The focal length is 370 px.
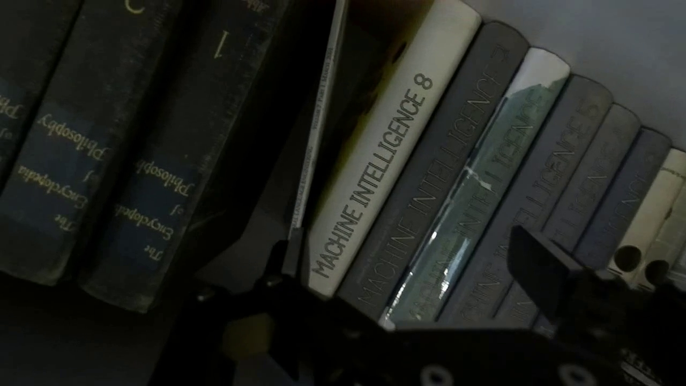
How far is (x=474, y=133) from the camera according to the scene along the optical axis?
28.5 centimetres

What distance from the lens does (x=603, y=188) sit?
30.6 centimetres

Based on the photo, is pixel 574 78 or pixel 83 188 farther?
pixel 574 78

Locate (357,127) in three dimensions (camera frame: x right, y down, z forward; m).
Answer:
(0.017, -0.056, 0.315)

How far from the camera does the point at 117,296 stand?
0.208 m

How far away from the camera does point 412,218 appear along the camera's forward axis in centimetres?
28.7

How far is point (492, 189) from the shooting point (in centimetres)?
28.9

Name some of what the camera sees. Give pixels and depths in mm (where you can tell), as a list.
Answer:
- grey books [536,176]: 291 mm
- thicker white-spined volume [396,145]: 287 mm
- thin white book [319,123]

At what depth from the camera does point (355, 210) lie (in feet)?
0.951

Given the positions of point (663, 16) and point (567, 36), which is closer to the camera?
point (663, 16)

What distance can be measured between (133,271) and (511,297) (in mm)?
282

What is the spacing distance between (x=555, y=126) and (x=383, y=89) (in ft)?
0.454

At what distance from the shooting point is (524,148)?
289 millimetres

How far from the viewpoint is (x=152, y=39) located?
7.25 inches

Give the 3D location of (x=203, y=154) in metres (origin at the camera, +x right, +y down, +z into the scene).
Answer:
(-0.075, -0.021, 0.205)

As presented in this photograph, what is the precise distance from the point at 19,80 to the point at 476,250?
0.311 m
